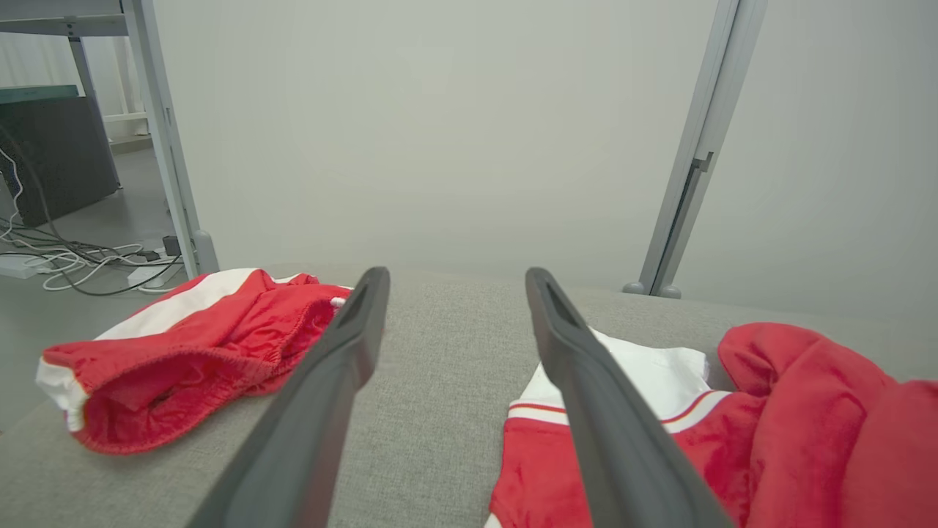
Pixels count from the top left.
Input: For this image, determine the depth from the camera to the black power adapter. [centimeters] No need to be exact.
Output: 111cm.
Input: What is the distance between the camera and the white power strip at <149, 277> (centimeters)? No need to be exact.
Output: 105cm.
